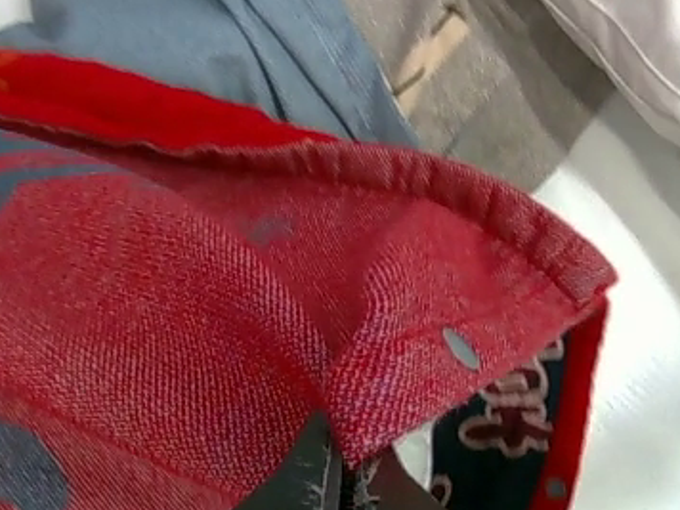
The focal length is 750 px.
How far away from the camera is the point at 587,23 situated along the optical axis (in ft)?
1.37

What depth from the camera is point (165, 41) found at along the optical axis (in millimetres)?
423

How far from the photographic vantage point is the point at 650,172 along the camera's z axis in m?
0.50

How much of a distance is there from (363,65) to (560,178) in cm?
15.9

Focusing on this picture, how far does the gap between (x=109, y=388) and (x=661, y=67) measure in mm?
344

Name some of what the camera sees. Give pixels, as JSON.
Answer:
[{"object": "red pillowcase", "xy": [102, 256]}]

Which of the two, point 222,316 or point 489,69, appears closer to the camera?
point 222,316

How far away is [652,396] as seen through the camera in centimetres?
47.4

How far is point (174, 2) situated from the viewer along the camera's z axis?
43.1 cm

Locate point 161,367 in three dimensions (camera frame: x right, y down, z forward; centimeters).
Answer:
(-4.3, 2.7, 17.6)

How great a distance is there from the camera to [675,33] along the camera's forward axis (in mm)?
383

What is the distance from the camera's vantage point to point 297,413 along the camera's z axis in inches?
6.32

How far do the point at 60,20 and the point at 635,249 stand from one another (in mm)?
377

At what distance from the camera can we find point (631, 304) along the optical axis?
48.4 cm

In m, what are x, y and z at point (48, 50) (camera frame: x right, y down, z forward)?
(-0.159, -0.110, 0.417)

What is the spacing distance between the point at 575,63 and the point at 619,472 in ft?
0.86

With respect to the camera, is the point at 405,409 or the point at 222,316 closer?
the point at 405,409

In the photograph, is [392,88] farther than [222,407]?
Yes
